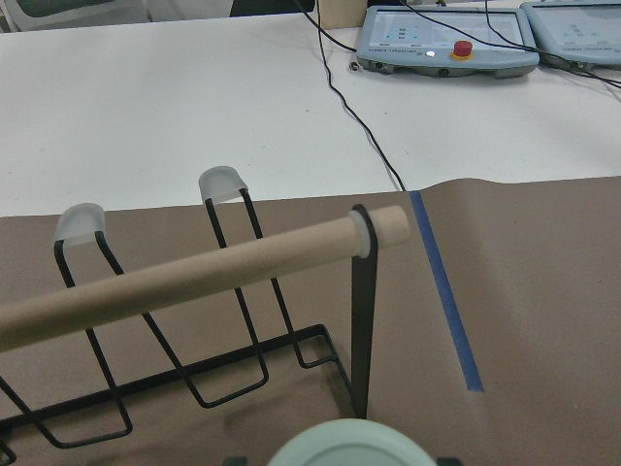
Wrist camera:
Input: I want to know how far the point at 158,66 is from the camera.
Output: Around 848 millimetres.
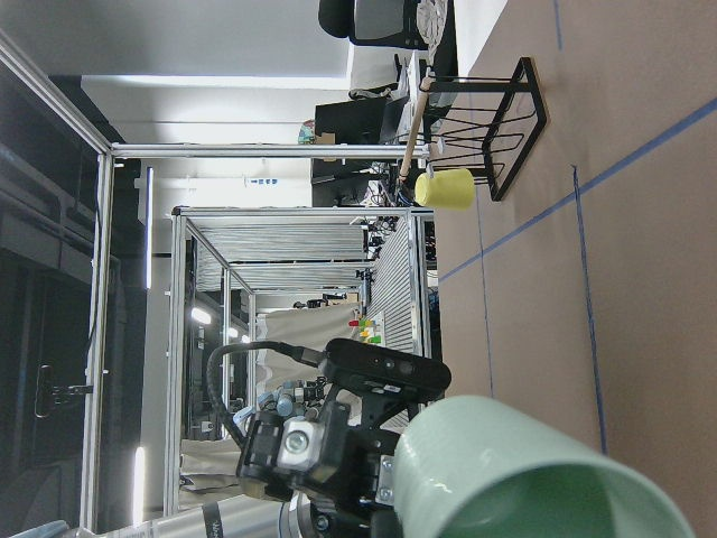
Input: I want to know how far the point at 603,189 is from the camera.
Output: Around 615 millimetres.
